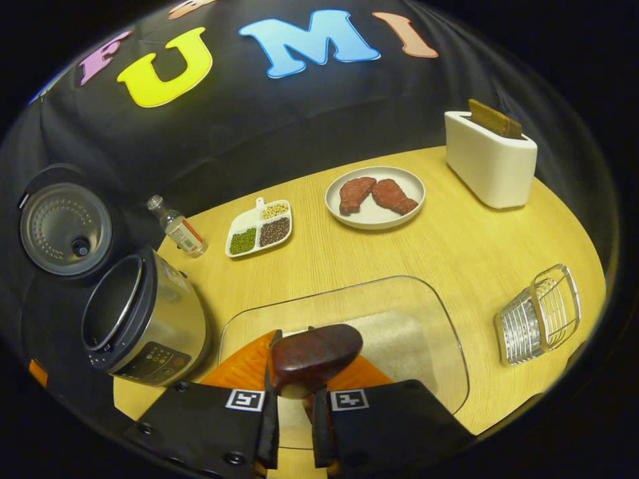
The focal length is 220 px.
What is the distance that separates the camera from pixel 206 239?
53.3cm

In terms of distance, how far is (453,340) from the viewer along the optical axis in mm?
183

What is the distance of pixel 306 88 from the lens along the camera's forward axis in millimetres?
474

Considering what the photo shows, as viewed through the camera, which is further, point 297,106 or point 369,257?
point 297,106

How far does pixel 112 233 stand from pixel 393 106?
832mm

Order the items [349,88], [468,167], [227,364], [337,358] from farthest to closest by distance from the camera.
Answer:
[349,88], [468,167], [227,364], [337,358]

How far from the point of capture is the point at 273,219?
479 millimetres

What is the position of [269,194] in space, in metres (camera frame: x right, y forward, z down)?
(-0.144, 0.606, -0.151)

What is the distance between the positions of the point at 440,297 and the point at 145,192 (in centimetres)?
86.0

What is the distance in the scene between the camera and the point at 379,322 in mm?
244

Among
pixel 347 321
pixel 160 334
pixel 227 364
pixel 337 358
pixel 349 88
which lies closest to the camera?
pixel 337 358

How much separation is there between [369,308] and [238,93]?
2.219ft

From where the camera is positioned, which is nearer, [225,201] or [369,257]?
[369,257]

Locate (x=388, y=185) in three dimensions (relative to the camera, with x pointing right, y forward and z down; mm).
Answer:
(152, 437, -131)

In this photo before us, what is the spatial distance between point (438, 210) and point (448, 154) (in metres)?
0.213

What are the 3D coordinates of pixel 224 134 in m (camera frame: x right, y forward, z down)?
(-0.276, 0.528, -0.364)

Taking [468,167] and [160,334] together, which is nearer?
[160,334]

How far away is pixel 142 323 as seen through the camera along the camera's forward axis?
160 mm

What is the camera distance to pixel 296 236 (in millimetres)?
430

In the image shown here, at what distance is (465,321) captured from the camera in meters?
0.207

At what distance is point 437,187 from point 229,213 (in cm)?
56.8

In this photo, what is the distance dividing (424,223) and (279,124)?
0.501m

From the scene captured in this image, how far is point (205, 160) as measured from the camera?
0.569 m
